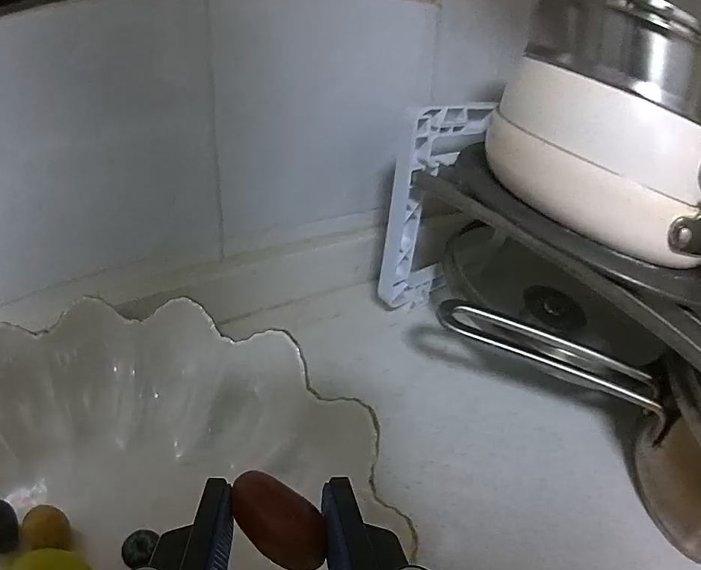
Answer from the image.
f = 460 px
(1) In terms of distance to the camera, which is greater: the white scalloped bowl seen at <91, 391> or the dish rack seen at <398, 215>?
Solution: dish rack
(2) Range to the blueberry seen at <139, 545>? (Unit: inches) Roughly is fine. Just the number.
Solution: 7
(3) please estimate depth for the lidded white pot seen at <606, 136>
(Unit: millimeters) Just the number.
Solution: 208
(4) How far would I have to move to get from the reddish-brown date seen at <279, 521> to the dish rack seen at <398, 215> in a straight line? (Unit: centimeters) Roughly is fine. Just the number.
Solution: 25
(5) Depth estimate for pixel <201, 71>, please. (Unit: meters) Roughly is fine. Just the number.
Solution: 0.26
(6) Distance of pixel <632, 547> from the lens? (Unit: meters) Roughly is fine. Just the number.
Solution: 0.22
